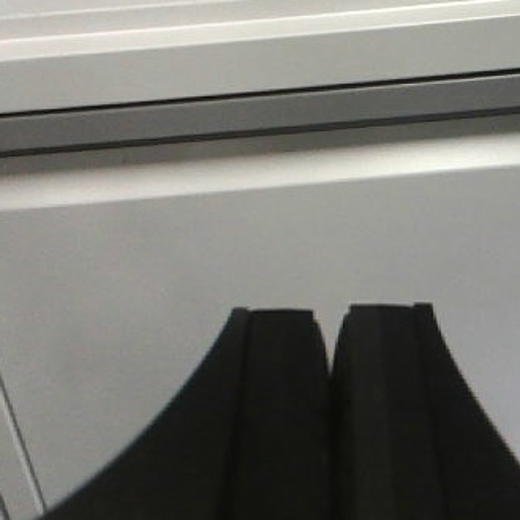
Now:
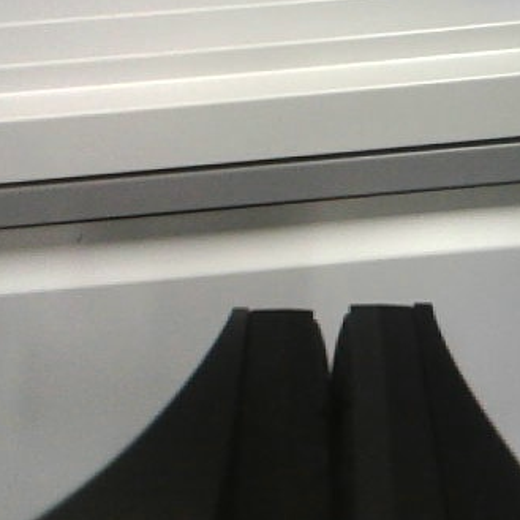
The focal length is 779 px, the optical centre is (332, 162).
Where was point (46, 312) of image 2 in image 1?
[97, 221]
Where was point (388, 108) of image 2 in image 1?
[382, 45]
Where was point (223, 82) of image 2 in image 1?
[246, 26]
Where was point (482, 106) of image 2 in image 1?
[461, 44]
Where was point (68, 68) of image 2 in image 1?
[118, 14]
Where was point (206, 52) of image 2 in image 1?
[232, 1]
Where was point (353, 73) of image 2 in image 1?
[354, 18]
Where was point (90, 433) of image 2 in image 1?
[131, 331]
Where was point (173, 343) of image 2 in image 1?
[202, 250]
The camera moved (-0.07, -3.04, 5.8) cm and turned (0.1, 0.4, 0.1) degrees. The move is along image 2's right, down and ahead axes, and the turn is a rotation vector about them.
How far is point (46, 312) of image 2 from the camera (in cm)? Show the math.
Match in image 1: (97, 221)
Lens distortion: small
With the camera's turn undone = (97, 221) rotated by (-0.1, -0.4, -0.1) degrees = (91, 223)
Shift in y = 223 - 312 = -89 px
Pixels from centre = 223 - 162 = 61 px
Depth = (focal length * move down - pixels from centre * move ahead) / shift = (779 * (-3.04) - 61 * 5.8) / (-89) = (-2368.16 - 353.8) / (-89) = -2721.96 / (-89) = 30.6 cm
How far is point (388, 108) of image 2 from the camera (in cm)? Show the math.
Match in image 1: (382, 45)
Lens distortion: small
With the camera's turn undone = (382, 45) rotated by (-0.1, -0.4, -0.1) degrees = (376, 46)
Shift in y = 46 - 108 = -62 px
Pixels from centre = 46 - 162 = -116 px
Depth = (focal length * move down - pixels from centre * move ahead) / shift = (779 * (-3.04) - (-116) * 5.8) / (-62) = (-2368.16 - (-672.8)) / (-62) = -1695.36 / (-62) = 27.3 cm
